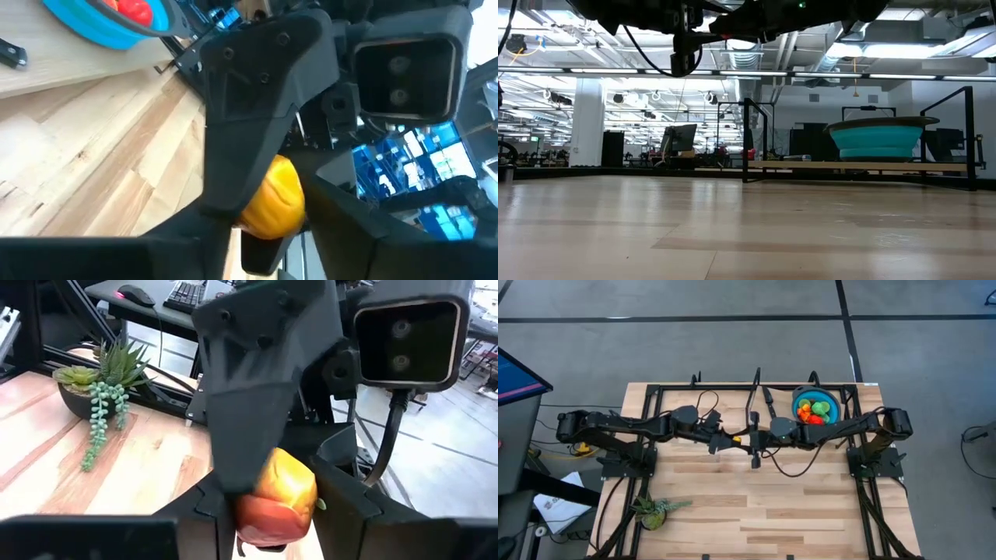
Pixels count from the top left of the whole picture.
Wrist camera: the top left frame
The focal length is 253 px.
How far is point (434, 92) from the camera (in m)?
0.120
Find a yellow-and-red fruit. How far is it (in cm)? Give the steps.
Position in the image: (272, 194)
Endpoints: (259, 238), (297, 175)
Span in the image = sqrt((297 - 259)**2 + (238 - 175)**2) = 74 px
Real span ~ 2.7 cm
Depth = focal length * real span / span in the image = 253 * 2.7 / 74 = 9.2 cm
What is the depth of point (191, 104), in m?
0.548
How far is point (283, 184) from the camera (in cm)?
9.2
